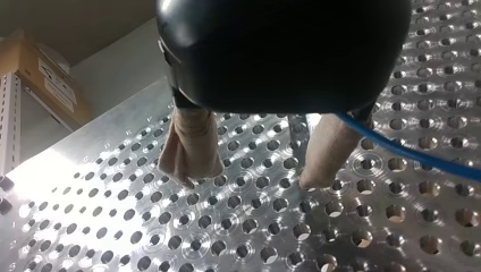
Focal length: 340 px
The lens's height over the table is 15.6 centimetres.
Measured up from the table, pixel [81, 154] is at 0.0 centimetres.
